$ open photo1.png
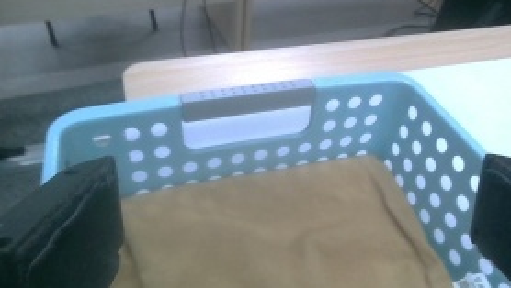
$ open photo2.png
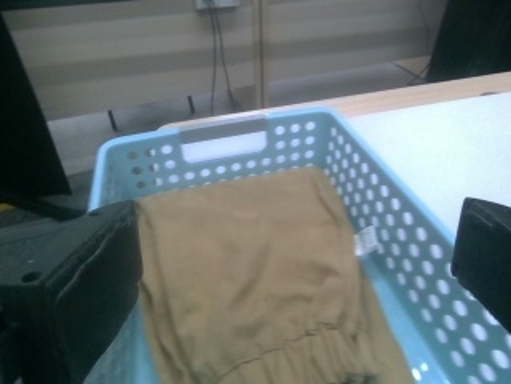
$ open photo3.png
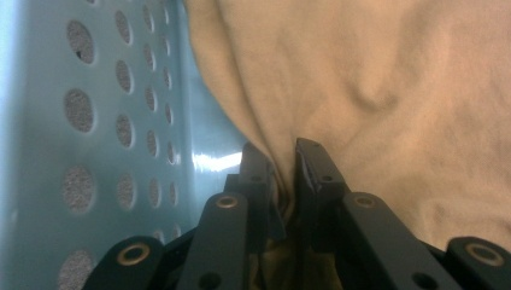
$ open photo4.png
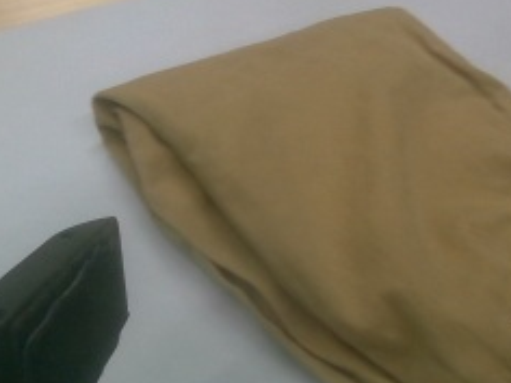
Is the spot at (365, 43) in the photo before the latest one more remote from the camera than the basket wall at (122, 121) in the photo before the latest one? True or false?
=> true
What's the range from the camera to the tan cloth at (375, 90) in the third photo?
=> 10.2 cm
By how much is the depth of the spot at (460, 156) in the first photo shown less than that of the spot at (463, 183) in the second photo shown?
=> 15.3 cm
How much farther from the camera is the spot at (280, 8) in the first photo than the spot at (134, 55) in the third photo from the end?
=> 51.5 cm
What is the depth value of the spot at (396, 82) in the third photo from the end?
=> 200.3 cm
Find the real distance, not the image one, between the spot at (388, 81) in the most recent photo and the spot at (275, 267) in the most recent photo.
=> 11.3 cm
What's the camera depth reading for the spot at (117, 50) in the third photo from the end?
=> 128.9 cm
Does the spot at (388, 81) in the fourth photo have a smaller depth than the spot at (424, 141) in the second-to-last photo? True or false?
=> false
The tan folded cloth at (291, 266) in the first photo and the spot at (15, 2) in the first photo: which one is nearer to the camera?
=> the tan folded cloth at (291, 266) in the first photo
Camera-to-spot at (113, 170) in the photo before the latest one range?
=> 6.0 cm
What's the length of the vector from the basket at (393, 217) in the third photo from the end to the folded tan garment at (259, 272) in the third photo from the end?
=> 10.6 cm
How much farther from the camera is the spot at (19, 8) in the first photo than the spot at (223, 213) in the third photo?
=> 113.6 cm
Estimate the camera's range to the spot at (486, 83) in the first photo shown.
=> 40.4 cm
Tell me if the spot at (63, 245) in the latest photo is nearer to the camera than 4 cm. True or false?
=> false
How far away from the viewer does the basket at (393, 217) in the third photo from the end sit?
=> 24.7 cm
